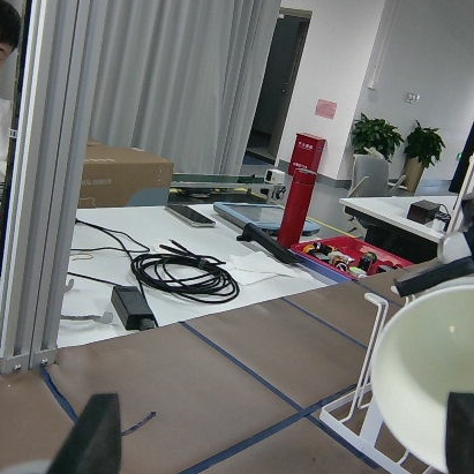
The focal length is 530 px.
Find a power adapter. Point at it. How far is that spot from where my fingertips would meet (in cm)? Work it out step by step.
Where the fingertips would meet: pixel (288, 402), depth ≈ 16.0 cm
Power adapter: pixel (127, 300), depth ≈ 92.2 cm
Ahead = object depth - fingertip depth = 92.2 - 16.0 = 76.2 cm
Right of the fingertips ≈ -21.9 cm
Down from the fingertips ≈ 9.7 cm
Distance = √(ahead² + right² + down²) = √(76.2² + (-21.9)² + 9.7²) = 79.9 cm
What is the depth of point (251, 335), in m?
0.811
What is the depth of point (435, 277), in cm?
25.9
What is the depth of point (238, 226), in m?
1.566
